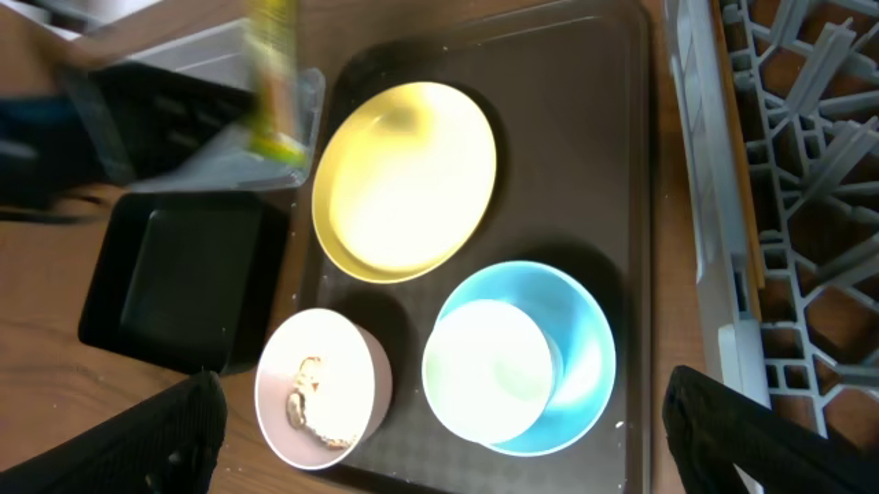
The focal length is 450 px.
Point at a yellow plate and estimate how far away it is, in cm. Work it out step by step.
Location: (404, 180)
Endpoints: (330, 256), (478, 108)
Apparent size = sqrt((478 - 330)^2 + (256 - 108)^2) = 209 px
Actual size ≈ 18.5 cm
Distance = focal length * actual size / apparent size = 450 * 18.5 / 209 = 39.8 cm
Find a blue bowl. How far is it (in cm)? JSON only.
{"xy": [523, 283], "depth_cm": 31.2}
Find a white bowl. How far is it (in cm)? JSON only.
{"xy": [319, 334], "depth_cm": 37.8}
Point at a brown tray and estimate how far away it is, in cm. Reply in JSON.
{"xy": [547, 62], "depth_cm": 37.2}
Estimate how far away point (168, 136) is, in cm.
26.5
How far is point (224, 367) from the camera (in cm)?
40.3
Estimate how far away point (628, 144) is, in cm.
32.5
